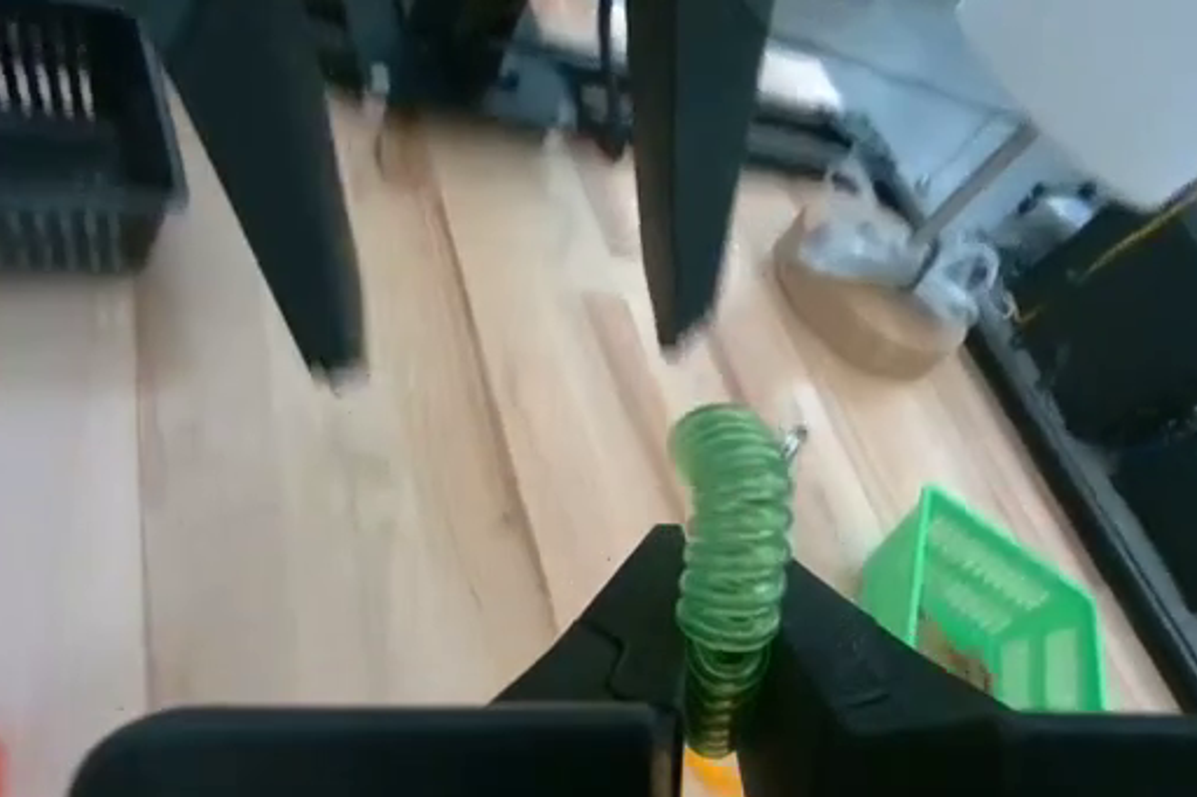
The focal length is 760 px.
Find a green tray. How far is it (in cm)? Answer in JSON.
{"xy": [971, 599], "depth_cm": 39.8}
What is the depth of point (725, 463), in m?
0.078
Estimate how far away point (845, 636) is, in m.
0.072
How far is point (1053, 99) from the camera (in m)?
0.361
